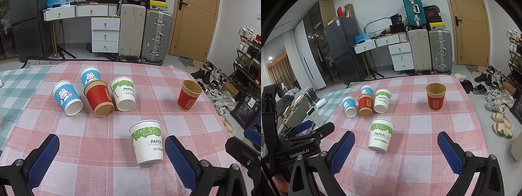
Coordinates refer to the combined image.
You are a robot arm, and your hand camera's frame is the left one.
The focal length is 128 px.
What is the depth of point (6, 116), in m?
0.424
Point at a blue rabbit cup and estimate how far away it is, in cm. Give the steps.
Pixel: (67, 98)
Edges: (58, 104), (76, 91)
Size in pixels = √((76 − 58)² + (104 − 91)²) = 22 px
True size ≈ 6.0 cm
Depth = focal length × true size / size in pixels = 128 × 6.0 / 22 = 34.9 cm
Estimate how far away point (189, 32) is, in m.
1.769
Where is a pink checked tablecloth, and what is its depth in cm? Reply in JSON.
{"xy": [94, 176], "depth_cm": 23.0}
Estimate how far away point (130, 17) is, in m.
1.299
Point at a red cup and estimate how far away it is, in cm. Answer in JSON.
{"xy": [189, 98], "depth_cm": 34.5}
